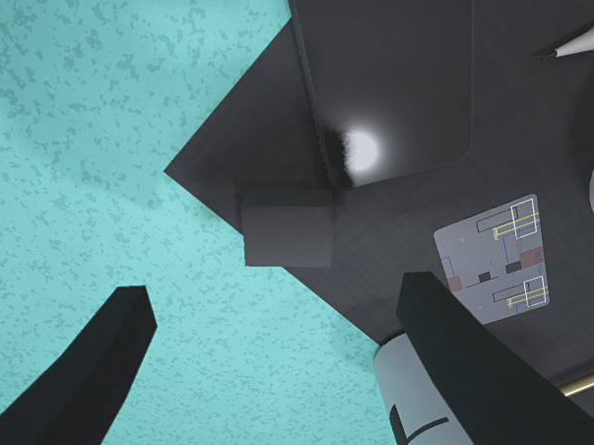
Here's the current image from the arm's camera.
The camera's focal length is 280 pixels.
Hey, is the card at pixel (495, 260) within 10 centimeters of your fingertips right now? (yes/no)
No.
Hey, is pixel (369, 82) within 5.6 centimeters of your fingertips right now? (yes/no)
No.
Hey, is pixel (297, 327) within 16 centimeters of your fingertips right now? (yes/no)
Yes.
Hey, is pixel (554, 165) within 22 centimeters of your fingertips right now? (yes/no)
Yes.
